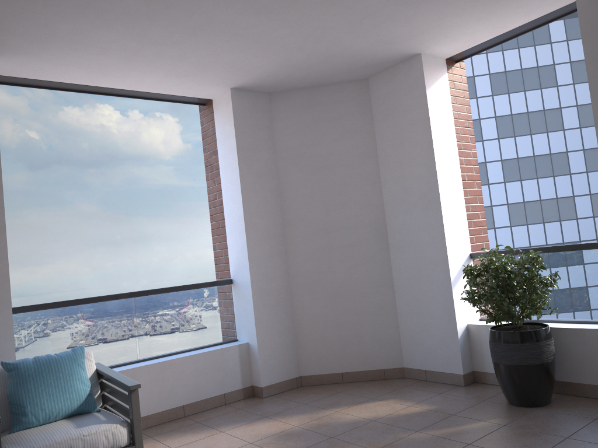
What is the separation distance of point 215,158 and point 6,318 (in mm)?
2395

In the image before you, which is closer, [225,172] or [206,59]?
[206,59]

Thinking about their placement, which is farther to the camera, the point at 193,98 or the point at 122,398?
the point at 193,98

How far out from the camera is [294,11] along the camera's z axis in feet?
11.6

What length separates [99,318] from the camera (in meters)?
4.26

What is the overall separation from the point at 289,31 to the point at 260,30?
0.22 m

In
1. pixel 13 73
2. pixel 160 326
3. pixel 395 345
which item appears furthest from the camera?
pixel 395 345

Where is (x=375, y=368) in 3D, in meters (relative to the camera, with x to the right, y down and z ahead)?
(0.73, 1.38, 4.91)

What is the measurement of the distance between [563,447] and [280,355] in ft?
8.42

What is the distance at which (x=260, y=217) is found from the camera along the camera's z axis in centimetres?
493

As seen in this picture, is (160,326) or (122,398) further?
(160,326)

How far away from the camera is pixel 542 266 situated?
12.2 ft

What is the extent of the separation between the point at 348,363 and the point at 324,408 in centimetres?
80

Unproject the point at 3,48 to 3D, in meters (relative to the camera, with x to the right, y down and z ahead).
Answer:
(-2.05, -1.22, 3.59)

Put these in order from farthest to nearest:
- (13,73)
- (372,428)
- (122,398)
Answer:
(13,73), (372,428), (122,398)

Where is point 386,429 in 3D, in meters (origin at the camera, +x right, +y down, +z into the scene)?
(0.60, 1.41, 3.55)

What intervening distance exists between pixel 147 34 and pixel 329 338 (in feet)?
10.1

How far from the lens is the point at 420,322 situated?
4701 mm

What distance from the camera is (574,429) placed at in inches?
125

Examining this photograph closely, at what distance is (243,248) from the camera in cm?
485

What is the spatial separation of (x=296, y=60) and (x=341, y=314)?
2.37 meters

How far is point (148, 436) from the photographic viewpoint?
399cm

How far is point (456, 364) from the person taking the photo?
442cm
